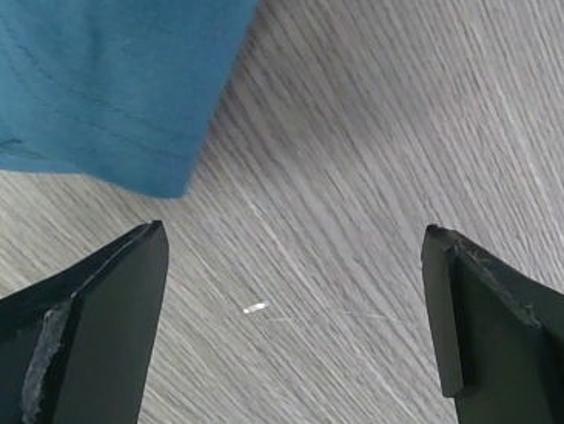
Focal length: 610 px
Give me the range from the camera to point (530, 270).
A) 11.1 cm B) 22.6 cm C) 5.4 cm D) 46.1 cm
B)
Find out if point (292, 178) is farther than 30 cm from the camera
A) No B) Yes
A)
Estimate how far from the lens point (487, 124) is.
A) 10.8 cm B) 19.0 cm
B)
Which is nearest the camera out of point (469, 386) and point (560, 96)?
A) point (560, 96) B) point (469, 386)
B)
